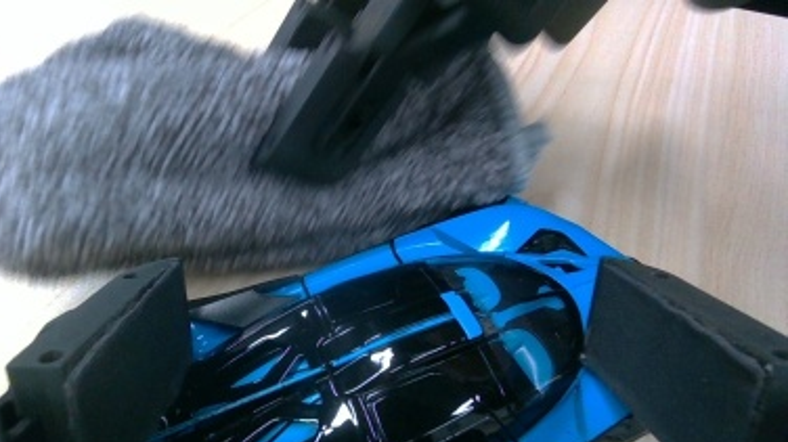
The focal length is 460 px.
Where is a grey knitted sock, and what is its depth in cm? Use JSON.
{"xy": [110, 141], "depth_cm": 10.7}
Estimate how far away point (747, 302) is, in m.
0.134
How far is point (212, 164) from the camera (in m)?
0.113
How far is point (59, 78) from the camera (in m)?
0.111
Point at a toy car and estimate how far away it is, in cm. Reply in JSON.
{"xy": [390, 384], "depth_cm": 8.4}
